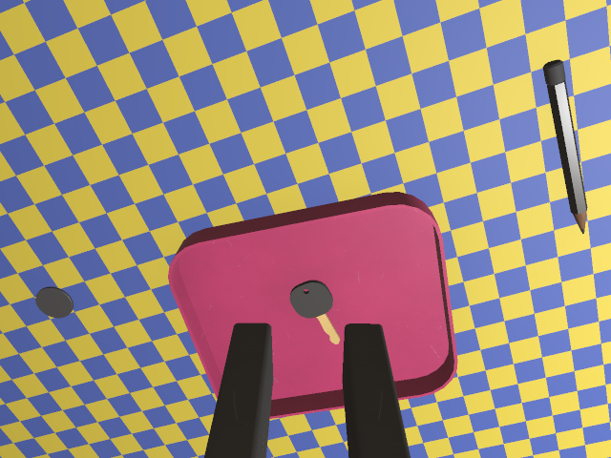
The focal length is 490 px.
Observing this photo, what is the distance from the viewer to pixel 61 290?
1.114 ft

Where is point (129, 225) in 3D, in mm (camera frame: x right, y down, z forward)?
(-114, -2, 317)

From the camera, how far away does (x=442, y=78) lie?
0.886ft

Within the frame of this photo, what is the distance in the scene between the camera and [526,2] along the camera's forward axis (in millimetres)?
252

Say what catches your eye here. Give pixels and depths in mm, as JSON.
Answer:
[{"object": "tray", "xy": [359, 279], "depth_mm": 326}, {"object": "key", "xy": [315, 304], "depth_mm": 333}, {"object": "coin", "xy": [54, 301], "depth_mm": 343}, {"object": "pencil", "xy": [566, 139], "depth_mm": 274}]

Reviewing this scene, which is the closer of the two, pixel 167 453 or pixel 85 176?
pixel 85 176

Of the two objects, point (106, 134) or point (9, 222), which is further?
point (9, 222)

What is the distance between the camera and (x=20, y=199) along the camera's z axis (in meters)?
0.31

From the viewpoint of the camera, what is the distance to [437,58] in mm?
265

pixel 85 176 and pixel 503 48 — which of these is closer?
pixel 503 48

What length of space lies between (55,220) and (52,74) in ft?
0.30

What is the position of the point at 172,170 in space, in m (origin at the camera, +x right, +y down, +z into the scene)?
(-0.081, -0.036, 0.299)

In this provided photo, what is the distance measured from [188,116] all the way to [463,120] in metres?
0.16

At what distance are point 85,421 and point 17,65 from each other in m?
0.28

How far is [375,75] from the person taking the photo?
270 mm

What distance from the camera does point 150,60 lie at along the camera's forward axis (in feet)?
0.89

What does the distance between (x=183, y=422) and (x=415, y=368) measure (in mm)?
190

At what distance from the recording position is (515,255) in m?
0.32
